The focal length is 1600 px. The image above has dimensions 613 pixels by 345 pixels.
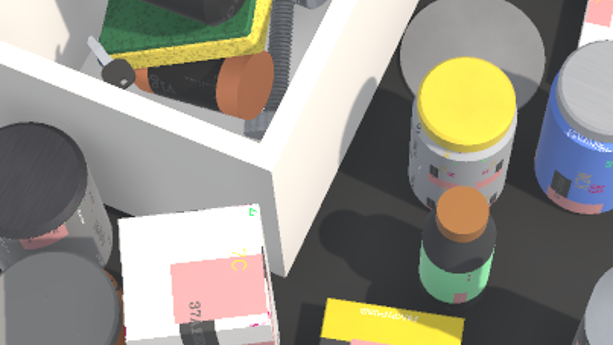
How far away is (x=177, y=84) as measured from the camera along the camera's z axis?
100.5cm

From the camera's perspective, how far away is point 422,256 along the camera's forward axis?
965mm

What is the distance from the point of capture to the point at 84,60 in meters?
1.080

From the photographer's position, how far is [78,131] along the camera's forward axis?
94.0cm

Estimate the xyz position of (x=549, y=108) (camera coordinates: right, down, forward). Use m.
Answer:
(0.146, -0.038, 0.951)

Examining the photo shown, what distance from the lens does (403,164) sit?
1048 millimetres

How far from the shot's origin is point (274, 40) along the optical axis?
1.042m

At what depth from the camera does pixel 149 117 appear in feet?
2.882

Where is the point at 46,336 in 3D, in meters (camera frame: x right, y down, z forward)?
(-0.145, 0.092, 0.903)

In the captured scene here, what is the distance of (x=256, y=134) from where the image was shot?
1033 mm
